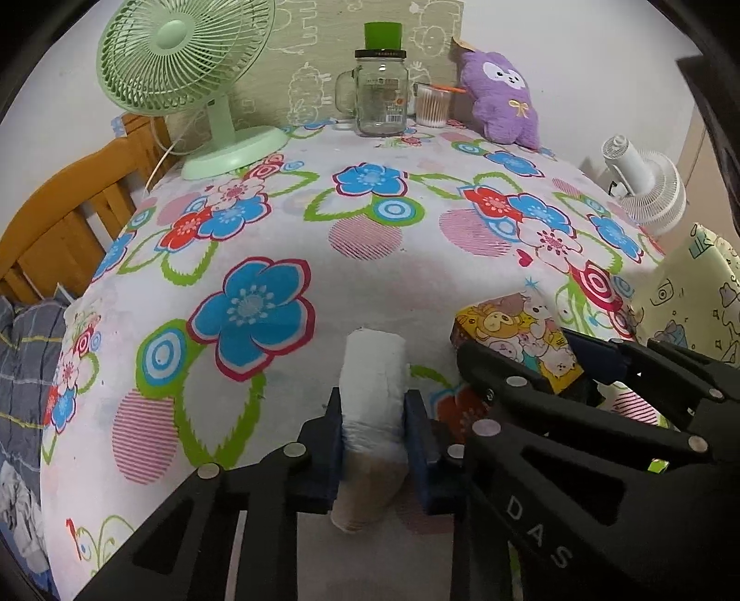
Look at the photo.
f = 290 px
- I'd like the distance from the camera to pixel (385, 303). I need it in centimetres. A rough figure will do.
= 16
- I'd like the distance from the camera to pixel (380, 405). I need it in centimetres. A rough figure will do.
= 10
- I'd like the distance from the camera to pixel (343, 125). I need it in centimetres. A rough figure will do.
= 40
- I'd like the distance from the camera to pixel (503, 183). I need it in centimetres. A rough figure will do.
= 27
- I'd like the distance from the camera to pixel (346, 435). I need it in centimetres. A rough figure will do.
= 9
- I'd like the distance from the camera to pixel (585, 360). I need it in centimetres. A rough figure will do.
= 11
